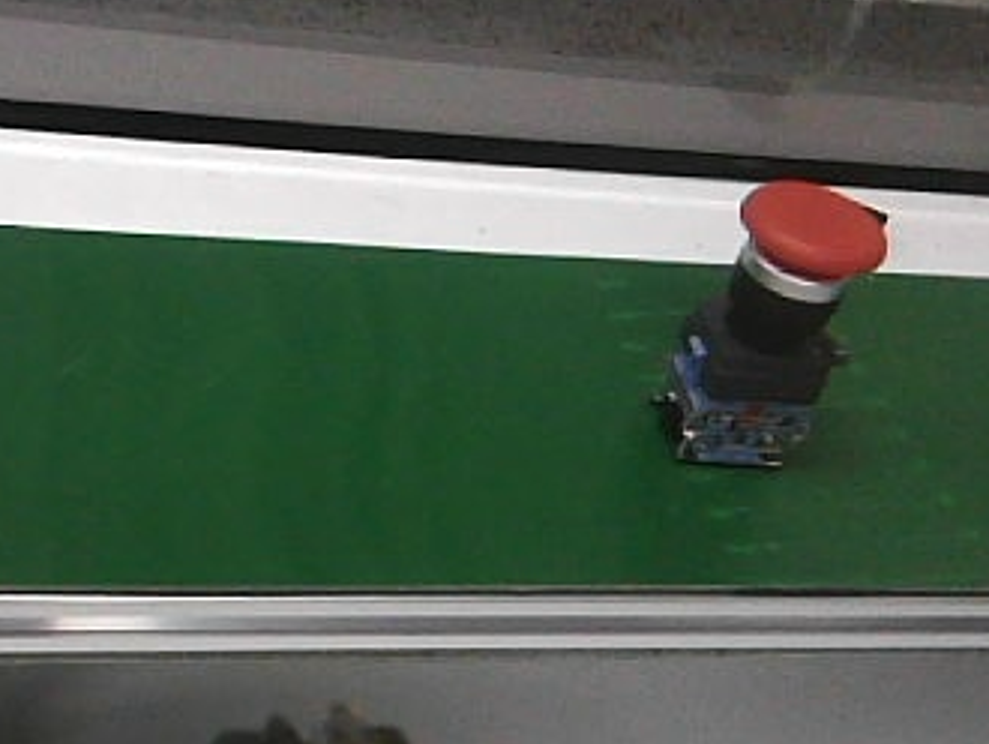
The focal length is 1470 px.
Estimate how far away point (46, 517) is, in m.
0.362
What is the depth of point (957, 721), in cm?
46.0
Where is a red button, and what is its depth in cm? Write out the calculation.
Location: (825, 238)
Endpoints: (742, 207), (887, 255)
Apparent size = √((887 - 742)² + (255 - 207)²) = 153 px
Actual size ≈ 3.8 cm
Depth = focal length × actual size / apparent size = 1470 × 3.8 / 153 = 36.5 cm
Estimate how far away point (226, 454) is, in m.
0.390
